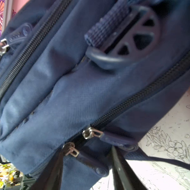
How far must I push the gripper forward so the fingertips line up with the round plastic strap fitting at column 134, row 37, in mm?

about 9mm

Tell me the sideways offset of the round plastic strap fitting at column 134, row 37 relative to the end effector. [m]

right by 0.03m

